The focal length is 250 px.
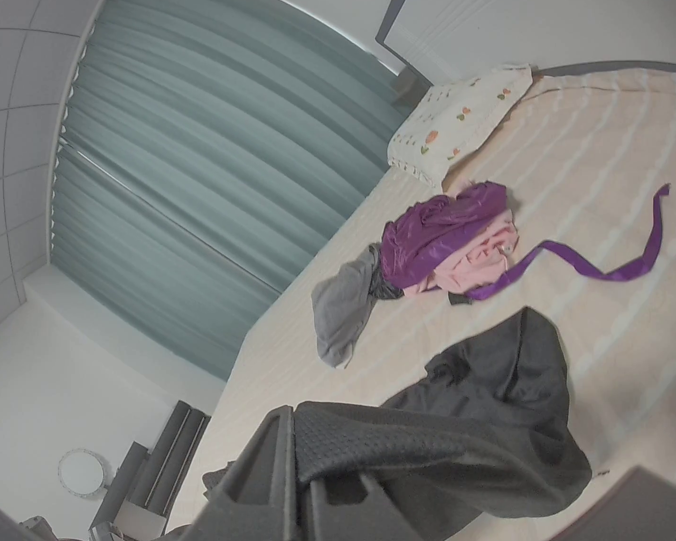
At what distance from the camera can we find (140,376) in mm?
1939

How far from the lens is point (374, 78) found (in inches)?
50.27

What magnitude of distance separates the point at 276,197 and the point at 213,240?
61.3cm

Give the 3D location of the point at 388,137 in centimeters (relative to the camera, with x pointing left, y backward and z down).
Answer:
(-33.3, -144.3, -82.3)

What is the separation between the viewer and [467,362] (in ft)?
0.98

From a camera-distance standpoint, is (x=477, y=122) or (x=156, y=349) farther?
(x=156, y=349)

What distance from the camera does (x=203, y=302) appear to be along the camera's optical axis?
2.01 m

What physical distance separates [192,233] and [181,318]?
1.00 metres

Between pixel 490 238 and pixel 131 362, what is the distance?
10.100 ft

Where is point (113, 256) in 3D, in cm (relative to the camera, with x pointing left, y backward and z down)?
(214.0, -174.9, -16.8)

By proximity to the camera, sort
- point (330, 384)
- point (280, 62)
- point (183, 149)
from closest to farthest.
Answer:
point (330, 384) < point (280, 62) < point (183, 149)

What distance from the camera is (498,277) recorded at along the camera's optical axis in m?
0.34

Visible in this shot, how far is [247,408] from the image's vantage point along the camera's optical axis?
2.680 ft

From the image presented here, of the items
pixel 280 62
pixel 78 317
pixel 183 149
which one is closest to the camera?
pixel 280 62

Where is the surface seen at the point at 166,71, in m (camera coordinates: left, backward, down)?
(1.063, -1.110, -1.367)

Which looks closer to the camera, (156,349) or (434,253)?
(434,253)

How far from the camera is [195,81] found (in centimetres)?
118.0

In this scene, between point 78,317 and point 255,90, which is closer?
point 255,90

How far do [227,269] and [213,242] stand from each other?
0.836 ft

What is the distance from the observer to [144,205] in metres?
1.55

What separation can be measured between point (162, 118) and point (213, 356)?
7.663ft

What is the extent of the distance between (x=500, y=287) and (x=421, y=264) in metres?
0.14

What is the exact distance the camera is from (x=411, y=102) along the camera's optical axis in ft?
4.01
